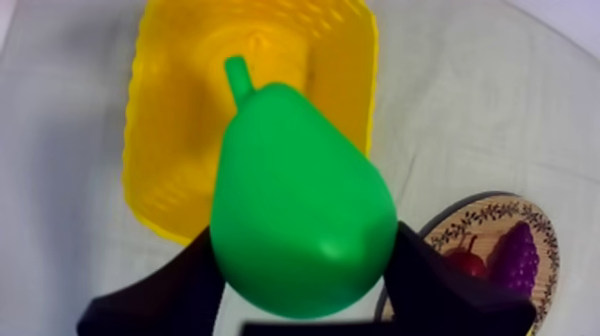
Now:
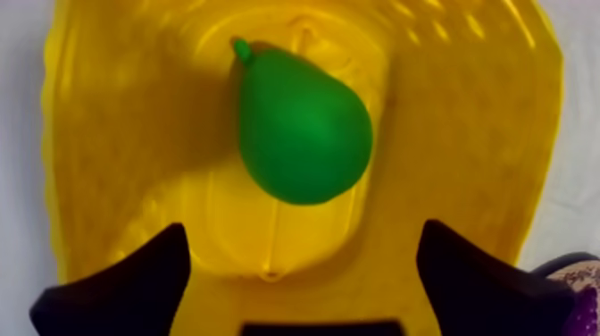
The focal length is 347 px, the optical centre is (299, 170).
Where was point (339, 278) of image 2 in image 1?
hidden
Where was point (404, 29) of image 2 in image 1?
[310, 30]
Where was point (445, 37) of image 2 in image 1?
[329, 28]
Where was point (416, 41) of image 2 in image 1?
[318, 35]
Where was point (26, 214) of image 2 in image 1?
[79, 160]
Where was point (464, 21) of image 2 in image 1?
[333, 15]
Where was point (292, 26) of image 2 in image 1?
[250, 36]
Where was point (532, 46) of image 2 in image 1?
[361, 15]
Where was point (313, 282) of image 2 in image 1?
hidden
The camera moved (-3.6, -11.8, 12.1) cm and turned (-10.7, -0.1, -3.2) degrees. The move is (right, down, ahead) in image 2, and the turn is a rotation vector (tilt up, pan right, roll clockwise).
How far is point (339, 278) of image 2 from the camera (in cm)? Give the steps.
Same point in image 1: hidden, so can't triangulate
Depth by eye: about 23.3 cm
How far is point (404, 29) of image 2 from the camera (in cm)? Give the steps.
Same point in image 1: (310, 30)
Lens distortion: too large to triangulate
Depth by eye: about 17.0 cm
